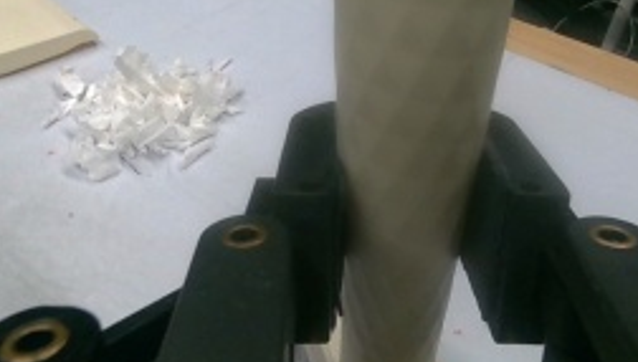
Of the spot at 153,211 and the brush at 426,31, the lower depth value goes to the brush at 426,31.
From the viewpoint of this photo, the paper shreds at 145,110 is 36 cm away.
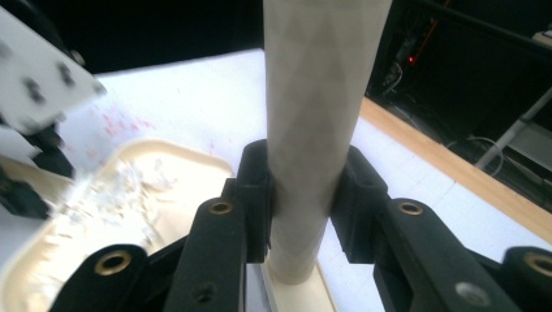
Of the spot at 94,90 and the rigid brush handle at 315,98, the lower depth value goes to the rigid brush handle at 315,98.
From the viewpoint of this photo, the spot at 253,237 is 8 cm away.
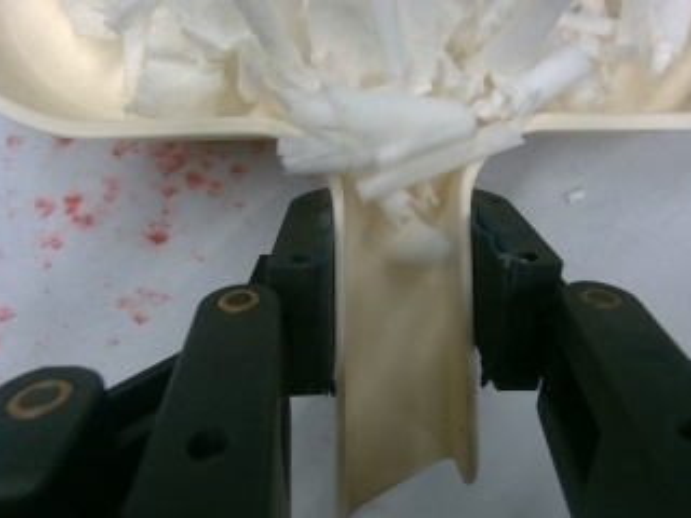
Of the spot at 638,253 and the spot at 385,344, the lower depth value goes to the spot at 385,344.
From the viewpoint of this photo, the spot at 465,59 is 8 cm away.
